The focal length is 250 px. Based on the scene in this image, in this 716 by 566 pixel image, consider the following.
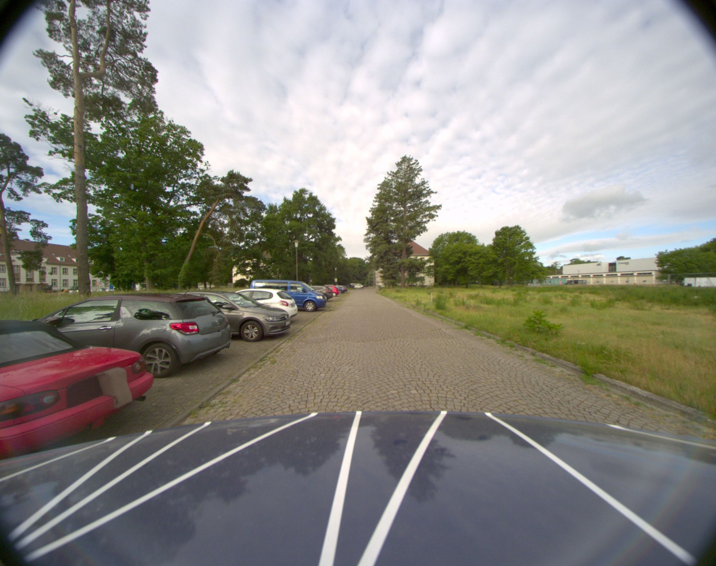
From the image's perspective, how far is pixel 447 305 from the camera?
567 inches

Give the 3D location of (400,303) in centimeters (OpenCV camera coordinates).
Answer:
(354, 151, 2137)

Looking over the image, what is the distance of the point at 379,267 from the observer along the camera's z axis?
2294 inches

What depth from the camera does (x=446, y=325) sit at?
10.2 m

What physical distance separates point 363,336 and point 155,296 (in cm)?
2356

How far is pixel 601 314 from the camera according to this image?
35.6 ft

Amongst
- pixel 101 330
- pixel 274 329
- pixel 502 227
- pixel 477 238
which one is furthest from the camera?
pixel 477 238

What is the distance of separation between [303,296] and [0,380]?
12.7 metres

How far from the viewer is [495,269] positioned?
44.4 meters

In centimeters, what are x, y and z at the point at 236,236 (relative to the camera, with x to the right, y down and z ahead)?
(-1980, -787, 4030)

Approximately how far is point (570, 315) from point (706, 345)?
5.28 meters

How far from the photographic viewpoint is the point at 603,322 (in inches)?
349

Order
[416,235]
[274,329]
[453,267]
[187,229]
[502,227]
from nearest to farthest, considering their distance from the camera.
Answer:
[274,329], [187,229], [502,227], [416,235], [453,267]

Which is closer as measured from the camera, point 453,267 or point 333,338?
point 333,338

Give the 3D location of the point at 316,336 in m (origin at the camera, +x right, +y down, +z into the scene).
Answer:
(-1.45, 1.71, 8.55)

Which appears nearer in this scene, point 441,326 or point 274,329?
point 274,329

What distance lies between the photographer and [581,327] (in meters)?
7.89

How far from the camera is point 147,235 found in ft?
112

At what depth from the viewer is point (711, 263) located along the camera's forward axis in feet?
260

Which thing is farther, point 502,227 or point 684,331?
point 502,227

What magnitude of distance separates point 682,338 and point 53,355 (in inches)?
506

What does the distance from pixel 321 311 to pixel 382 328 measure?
25.7 ft

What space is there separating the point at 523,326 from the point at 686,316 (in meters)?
9.42
